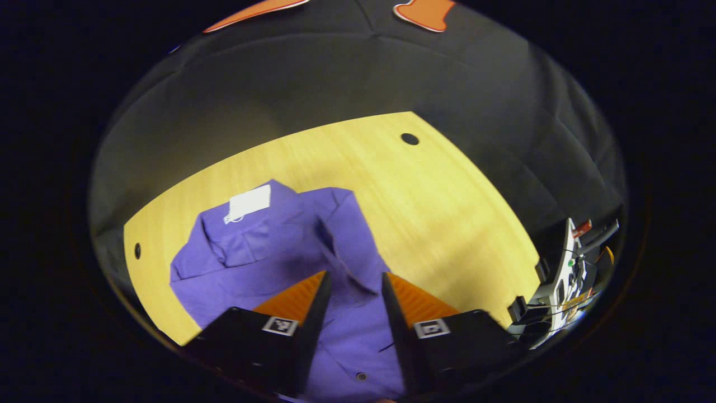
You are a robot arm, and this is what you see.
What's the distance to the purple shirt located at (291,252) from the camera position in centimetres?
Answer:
approximately 26 centimetres
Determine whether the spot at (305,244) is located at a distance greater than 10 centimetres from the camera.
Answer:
yep
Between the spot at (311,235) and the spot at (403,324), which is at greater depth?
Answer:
the spot at (311,235)
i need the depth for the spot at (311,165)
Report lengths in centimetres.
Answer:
approximately 37 centimetres
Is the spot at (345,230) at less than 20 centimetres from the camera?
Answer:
nope
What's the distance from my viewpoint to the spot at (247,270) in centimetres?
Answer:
approximately 21 centimetres
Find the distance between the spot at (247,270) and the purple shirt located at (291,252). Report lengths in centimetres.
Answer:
approximately 8 centimetres
